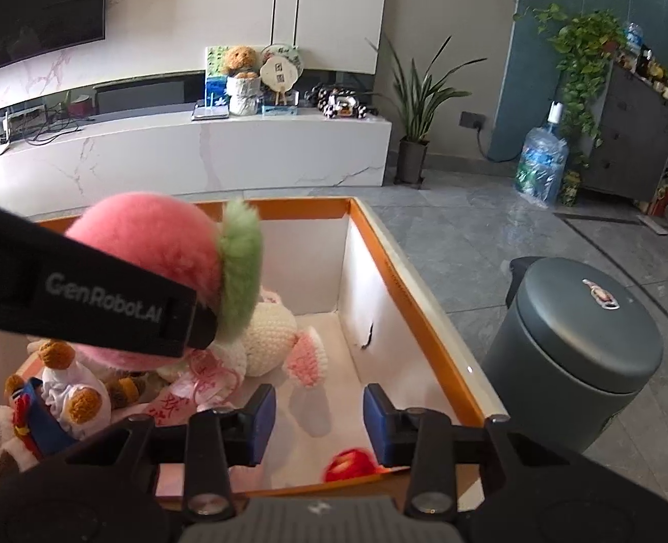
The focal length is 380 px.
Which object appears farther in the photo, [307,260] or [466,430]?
[307,260]

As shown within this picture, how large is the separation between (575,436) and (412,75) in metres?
1.621

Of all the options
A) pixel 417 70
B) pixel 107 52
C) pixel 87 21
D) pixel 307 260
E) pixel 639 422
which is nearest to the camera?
pixel 307 260

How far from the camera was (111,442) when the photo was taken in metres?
0.070

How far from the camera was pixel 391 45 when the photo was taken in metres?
1.585

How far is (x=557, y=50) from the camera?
1707mm

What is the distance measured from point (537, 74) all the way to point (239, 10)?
1.663 meters

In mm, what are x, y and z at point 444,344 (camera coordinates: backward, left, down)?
(-168, -51, 33)

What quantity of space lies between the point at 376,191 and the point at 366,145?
8.34 inches

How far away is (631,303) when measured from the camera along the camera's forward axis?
432 millimetres

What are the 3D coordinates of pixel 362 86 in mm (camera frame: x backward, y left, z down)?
(-1675, -141, -884)

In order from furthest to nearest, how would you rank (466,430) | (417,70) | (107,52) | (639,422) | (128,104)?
(417,70)
(128,104)
(107,52)
(639,422)
(466,430)

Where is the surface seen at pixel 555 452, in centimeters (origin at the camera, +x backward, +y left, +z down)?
(-6.7, -4.9, 3.8)

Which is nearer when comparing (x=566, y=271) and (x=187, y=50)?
(x=566, y=271)

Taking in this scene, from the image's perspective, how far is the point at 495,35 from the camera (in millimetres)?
1642

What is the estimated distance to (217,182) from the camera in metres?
1.497

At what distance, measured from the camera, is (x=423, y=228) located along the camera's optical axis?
1.447 m

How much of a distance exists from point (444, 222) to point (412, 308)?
140.8cm

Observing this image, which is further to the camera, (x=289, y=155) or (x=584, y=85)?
(x=584, y=85)

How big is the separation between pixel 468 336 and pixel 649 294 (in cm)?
115.4

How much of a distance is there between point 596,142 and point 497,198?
81.6 cm

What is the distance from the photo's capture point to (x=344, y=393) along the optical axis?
0.277 meters

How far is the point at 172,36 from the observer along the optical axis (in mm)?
1299
